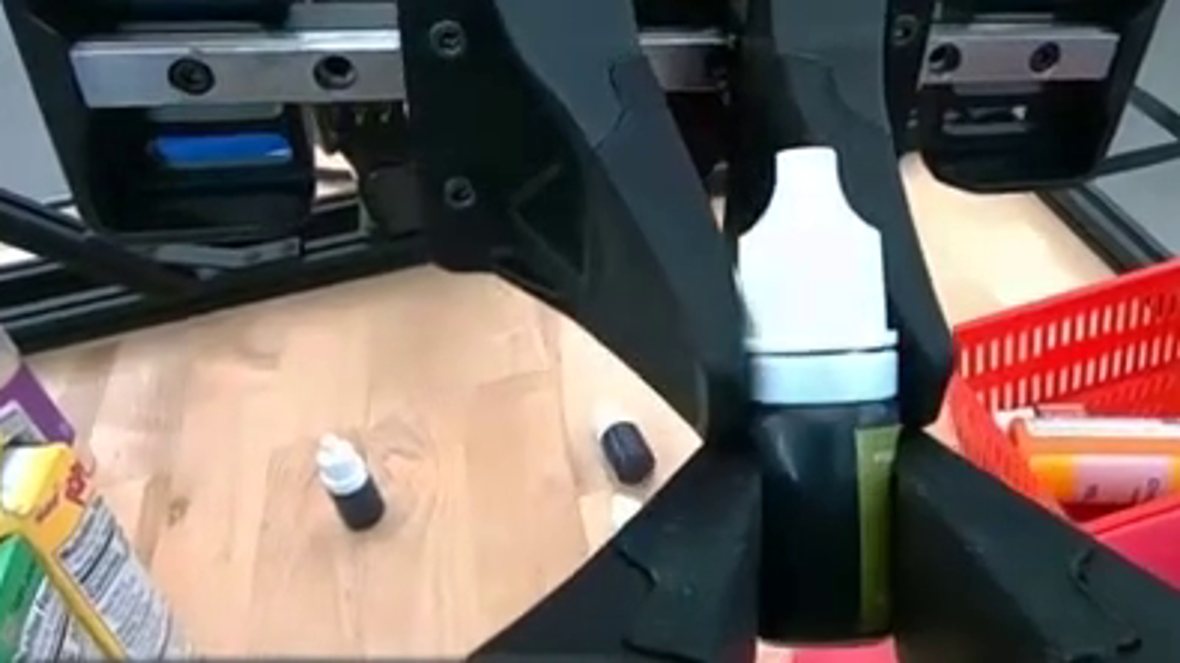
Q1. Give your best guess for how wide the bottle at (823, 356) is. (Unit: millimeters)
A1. 14 mm or so.

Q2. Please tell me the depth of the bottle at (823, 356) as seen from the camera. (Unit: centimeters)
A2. The depth is 9.4 cm.

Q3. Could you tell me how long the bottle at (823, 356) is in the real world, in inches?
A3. close to 2.0 in

